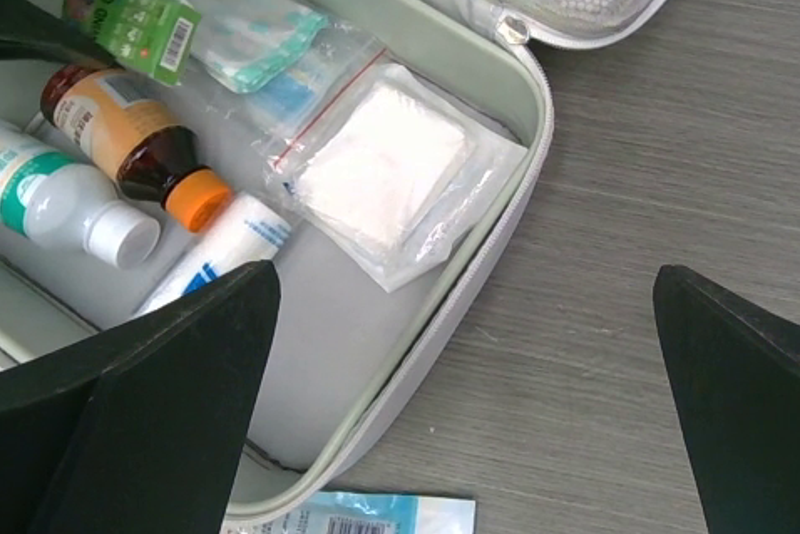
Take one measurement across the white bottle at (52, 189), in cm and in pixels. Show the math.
Real size ≈ 4.2 cm
Edges: (28, 237), (69, 157)
Size in the image = √((69 − 28)² + (237 − 157)²) = 90 px
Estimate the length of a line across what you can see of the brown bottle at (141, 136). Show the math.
Real size ≈ 4.1 cm
Edges: (107, 173), (167, 110)
Size in the image = √((167 − 107)² + (173 − 110)²) = 87 px
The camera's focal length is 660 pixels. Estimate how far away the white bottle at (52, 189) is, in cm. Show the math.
Distance = focal length × real size / size in the image = 660 × 4.2 / 90 = 30.8 cm
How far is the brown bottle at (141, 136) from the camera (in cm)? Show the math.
Distance = focal length × real size / size in the image = 660 × 4.1 / 87 = 31.1 cm
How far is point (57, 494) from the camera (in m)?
0.073
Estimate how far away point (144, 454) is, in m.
0.092
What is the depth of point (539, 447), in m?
0.319
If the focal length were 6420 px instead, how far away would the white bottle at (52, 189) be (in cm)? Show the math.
Distance = focal length × real size / size in the image = 6420 × 4.2 / 90 = 299.6 cm
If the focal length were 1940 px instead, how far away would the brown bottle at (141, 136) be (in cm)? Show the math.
Distance = focal length × real size / size in the image = 1940 × 4.1 / 87 = 91.4 cm
